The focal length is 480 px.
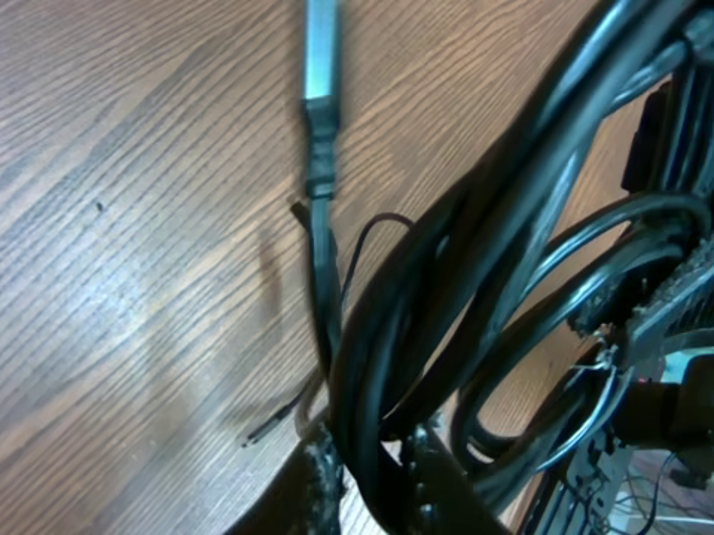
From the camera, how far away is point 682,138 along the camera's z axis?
120mm

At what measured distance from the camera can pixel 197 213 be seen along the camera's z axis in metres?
0.360

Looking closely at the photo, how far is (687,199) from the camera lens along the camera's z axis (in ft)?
0.390

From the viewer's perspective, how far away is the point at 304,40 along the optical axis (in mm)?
429

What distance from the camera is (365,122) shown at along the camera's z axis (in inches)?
17.35

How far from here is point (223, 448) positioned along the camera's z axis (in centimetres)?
33.8

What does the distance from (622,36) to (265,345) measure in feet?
1.058

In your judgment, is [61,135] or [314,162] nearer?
[61,135]

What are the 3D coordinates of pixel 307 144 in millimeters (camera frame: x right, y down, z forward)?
(-42, -103, 411)

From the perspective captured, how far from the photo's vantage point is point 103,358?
31.6 cm

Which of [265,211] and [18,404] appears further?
[265,211]

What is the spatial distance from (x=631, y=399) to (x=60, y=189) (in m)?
0.495

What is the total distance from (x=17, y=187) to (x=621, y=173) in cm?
62.8

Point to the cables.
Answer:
(497, 245)

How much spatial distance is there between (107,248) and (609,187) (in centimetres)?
55.0

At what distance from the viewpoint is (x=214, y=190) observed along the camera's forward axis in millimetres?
368

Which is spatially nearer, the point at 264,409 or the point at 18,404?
the point at 18,404

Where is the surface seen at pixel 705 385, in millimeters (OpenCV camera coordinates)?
(284, 96, 377)
